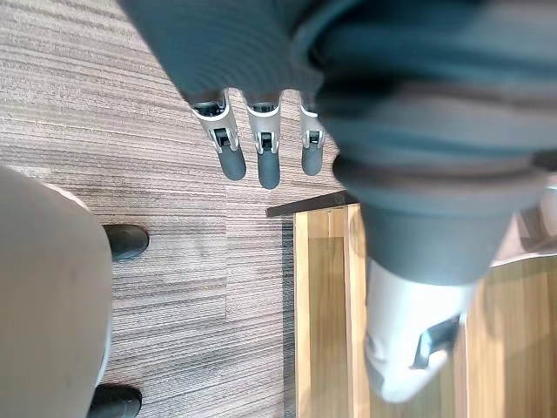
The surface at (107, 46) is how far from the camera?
19.3 inches.
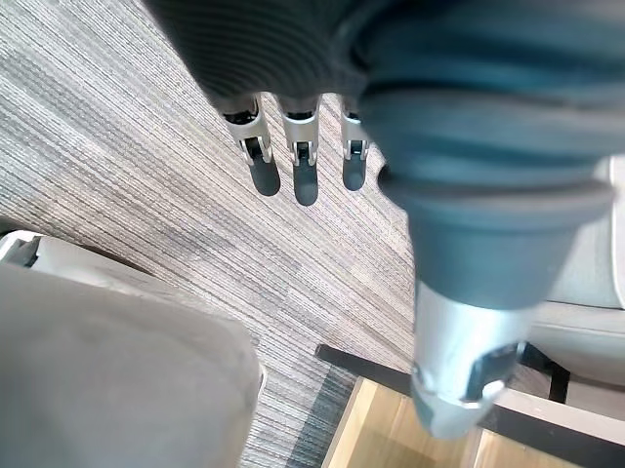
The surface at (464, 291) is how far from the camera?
2.1 inches.
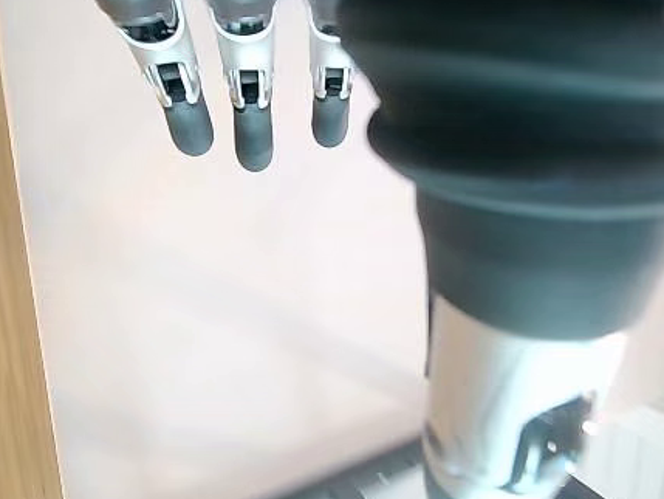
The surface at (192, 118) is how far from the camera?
6.2 inches.
